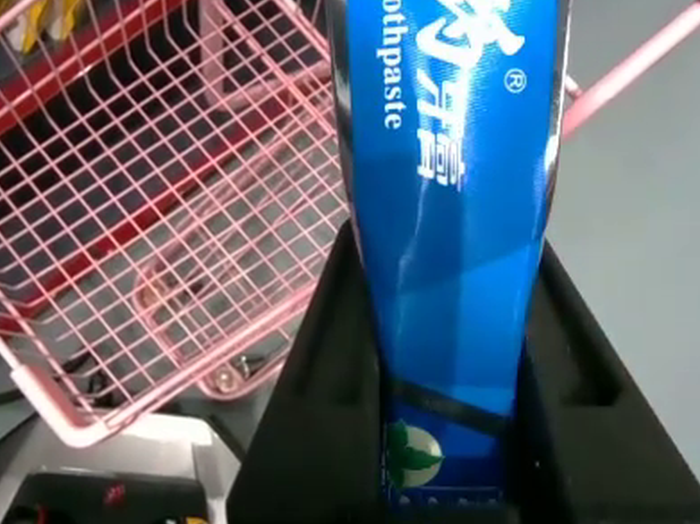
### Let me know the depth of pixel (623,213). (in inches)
48.2 inches

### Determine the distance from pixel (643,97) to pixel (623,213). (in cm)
27.8 centimetres

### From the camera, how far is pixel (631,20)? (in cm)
128.2 centimetres

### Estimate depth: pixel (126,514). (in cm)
86.7 centimetres

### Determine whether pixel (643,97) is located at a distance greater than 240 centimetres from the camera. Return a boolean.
false

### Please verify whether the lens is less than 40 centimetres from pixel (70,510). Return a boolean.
false

